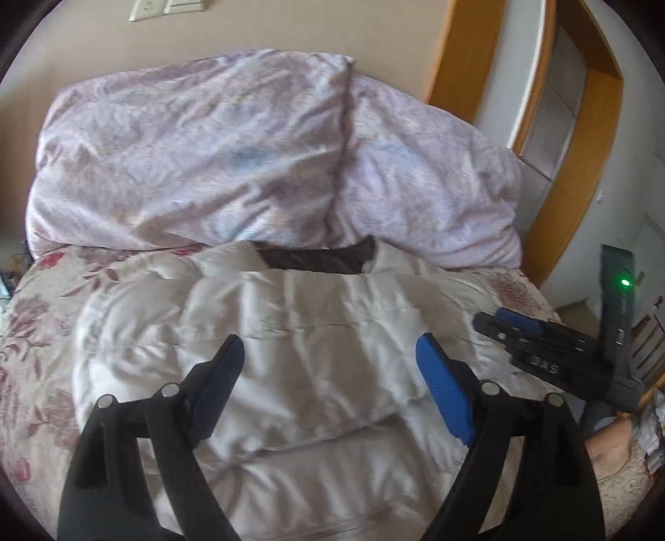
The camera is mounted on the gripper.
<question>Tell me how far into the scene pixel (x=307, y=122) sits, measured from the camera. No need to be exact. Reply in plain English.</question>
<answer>About 13 inches from the camera.</answer>
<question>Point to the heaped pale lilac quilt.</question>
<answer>(x=233, y=145)</answer>
